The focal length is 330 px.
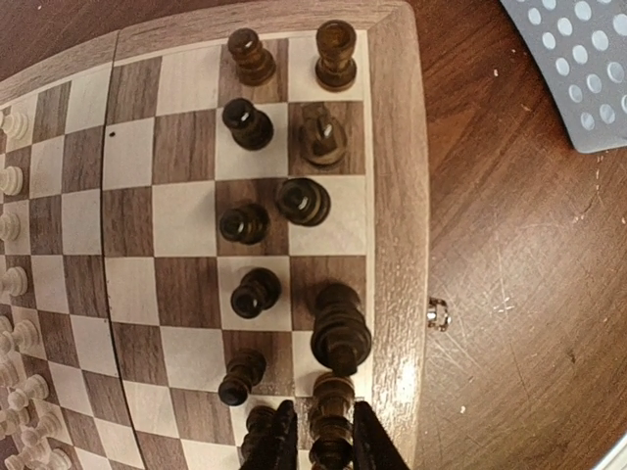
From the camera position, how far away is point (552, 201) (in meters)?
0.145

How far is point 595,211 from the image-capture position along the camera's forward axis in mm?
144

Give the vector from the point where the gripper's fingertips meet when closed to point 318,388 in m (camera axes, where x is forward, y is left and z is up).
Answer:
(0.031, 0.002, -0.004)

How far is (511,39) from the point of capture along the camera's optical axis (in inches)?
5.46

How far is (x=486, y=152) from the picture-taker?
0.145 metres

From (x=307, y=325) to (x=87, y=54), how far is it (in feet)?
0.580

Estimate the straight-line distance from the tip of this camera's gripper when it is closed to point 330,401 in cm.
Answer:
2.1

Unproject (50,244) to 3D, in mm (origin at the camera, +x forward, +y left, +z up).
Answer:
(131, 141, 0)

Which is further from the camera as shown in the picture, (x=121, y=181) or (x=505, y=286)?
(x=505, y=286)

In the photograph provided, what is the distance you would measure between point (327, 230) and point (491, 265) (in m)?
0.086

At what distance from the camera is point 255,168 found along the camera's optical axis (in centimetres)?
12.5

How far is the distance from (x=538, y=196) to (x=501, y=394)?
109 mm

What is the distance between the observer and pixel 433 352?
153 millimetres

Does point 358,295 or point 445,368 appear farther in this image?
point 445,368

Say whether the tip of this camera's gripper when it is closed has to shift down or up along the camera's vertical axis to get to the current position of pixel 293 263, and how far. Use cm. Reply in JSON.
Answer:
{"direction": "up", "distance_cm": 4.6}

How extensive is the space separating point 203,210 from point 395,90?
0.091m

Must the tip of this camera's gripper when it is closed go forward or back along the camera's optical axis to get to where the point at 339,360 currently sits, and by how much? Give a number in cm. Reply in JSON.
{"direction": "back", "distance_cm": 1.7}

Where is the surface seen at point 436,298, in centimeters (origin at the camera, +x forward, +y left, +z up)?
(15.1, -5.5, -2.6)

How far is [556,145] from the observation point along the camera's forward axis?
142 millimetres

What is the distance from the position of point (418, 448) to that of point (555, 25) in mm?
231

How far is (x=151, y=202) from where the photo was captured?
0.127 metres

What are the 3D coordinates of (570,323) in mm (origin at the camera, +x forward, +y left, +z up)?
(149, -142, -45)

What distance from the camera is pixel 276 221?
0.127m

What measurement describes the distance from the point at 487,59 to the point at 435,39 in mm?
30

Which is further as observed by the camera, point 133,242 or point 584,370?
point 584,370
